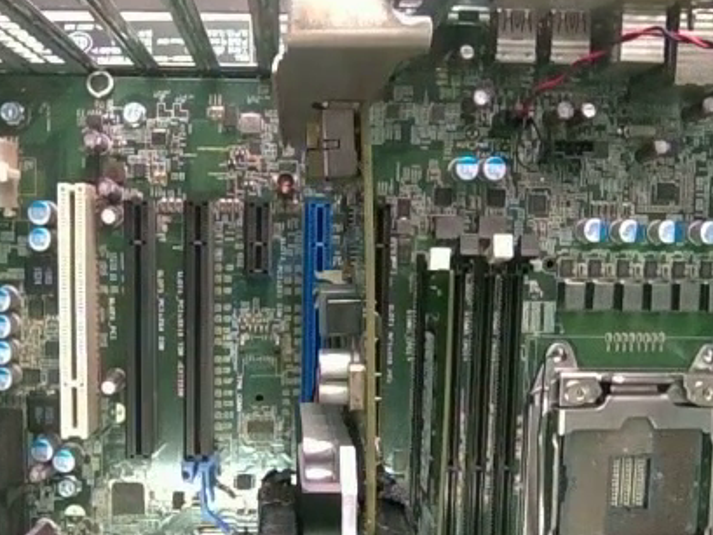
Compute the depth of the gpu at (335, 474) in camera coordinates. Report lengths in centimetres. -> 13.2 centimetres
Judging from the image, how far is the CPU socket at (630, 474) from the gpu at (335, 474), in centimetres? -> 16.5 centimetres
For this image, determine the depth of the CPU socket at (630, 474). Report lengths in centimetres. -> 25.6 centimetres
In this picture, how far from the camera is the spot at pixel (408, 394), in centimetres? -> 24.6 centimetres
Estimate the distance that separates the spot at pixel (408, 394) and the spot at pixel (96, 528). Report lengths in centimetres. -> 12.3 centimetres
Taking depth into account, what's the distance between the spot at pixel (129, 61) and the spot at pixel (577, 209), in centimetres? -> 16.2 centimetres
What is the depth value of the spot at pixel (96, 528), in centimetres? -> 23.7 centimetres
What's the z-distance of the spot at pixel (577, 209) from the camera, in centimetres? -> 25.1 centimetres
